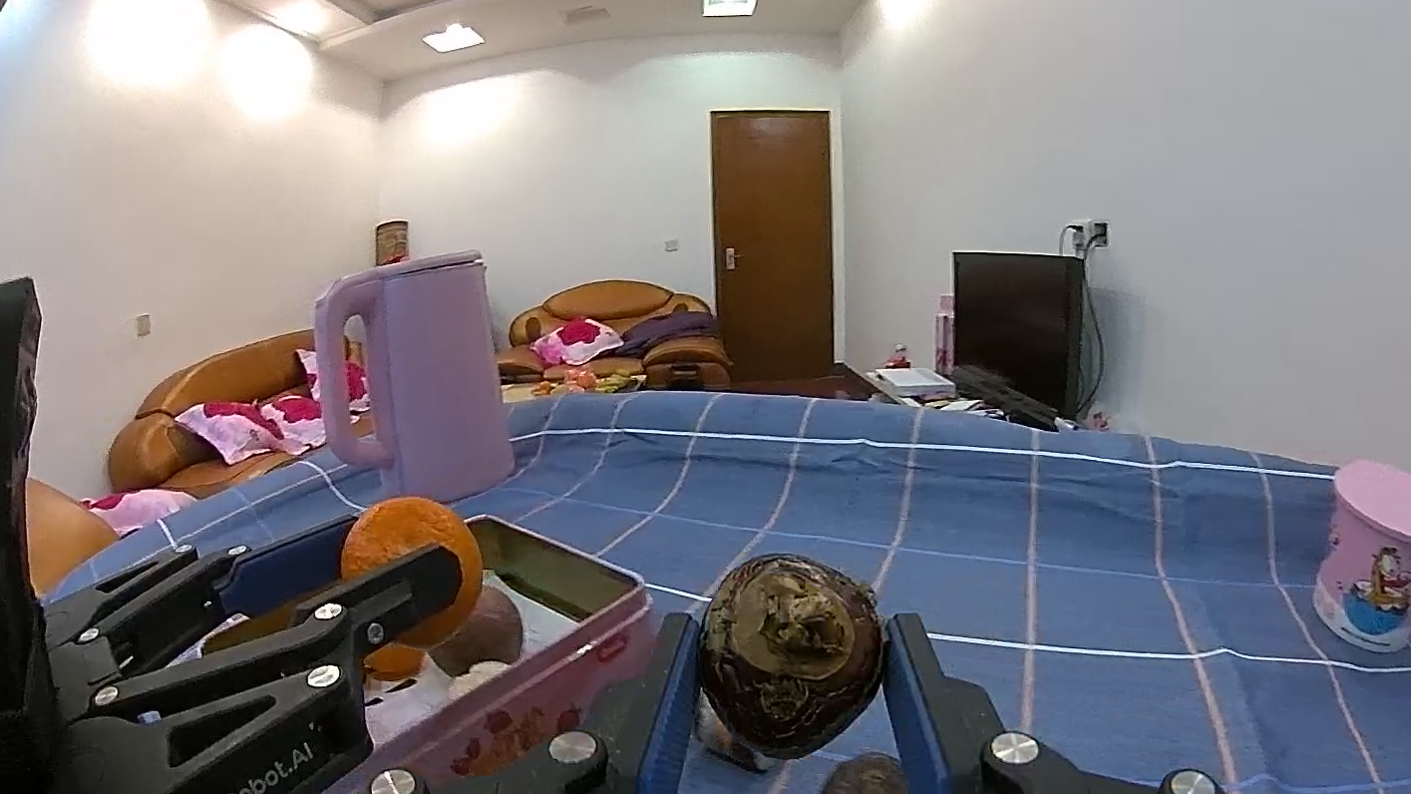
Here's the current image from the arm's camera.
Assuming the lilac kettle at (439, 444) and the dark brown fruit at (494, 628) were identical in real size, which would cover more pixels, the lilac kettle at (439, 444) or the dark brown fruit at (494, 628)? the dark brown fruit
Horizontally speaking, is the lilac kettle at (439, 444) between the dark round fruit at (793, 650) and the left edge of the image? yes
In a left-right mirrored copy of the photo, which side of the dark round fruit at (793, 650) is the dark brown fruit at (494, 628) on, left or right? right
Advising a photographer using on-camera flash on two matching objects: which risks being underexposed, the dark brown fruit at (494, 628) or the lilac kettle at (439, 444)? the lilac kettle
